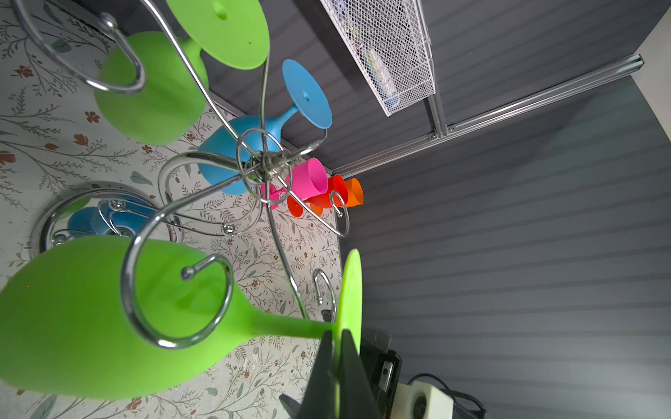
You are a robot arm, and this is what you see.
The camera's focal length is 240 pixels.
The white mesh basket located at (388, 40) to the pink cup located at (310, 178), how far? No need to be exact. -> Roughly 321 millimetres.
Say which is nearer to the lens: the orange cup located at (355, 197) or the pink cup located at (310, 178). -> The pink cup.
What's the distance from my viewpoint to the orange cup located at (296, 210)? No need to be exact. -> Roughly 730 millimetres.
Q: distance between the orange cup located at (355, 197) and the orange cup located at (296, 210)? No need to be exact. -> Roughly 194 millimetres.
